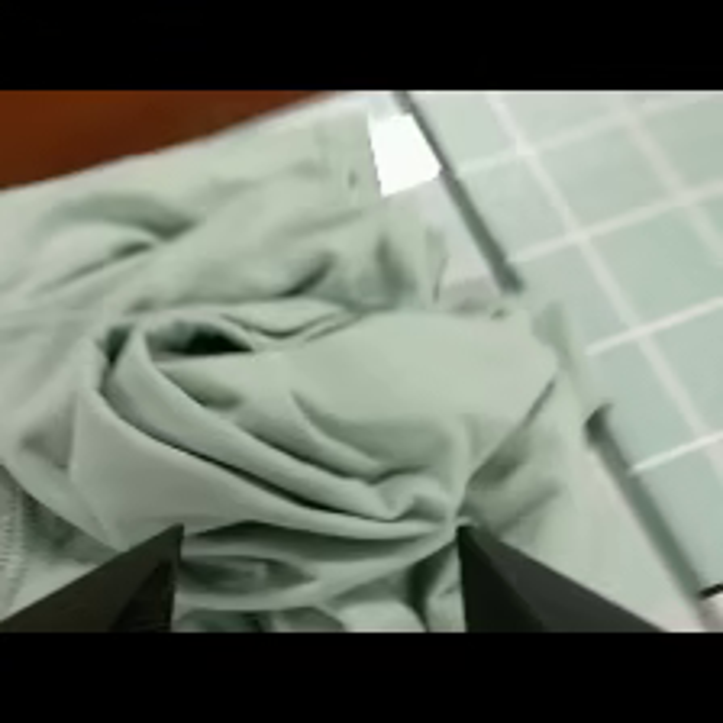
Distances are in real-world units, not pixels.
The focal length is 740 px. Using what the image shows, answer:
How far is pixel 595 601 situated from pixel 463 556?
1.95 inches

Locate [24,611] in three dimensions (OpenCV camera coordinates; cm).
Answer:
(-5.4, 3.9, 13.9)

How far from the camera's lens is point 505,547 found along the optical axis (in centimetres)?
17.8

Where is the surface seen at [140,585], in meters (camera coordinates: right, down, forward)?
(-0.037, 0.039, 0.158)

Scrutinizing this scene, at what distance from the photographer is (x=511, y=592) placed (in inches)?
6.18

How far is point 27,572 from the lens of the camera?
0.942 feet

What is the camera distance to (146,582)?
16.2 centimetres

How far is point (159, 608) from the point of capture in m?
0.174

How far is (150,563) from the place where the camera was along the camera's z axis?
166mm

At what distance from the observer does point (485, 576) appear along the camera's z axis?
0.173 metres

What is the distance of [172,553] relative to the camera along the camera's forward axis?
0.182 m

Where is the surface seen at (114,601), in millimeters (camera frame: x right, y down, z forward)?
(-39, 39, 145)

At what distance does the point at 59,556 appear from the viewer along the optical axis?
0.289m
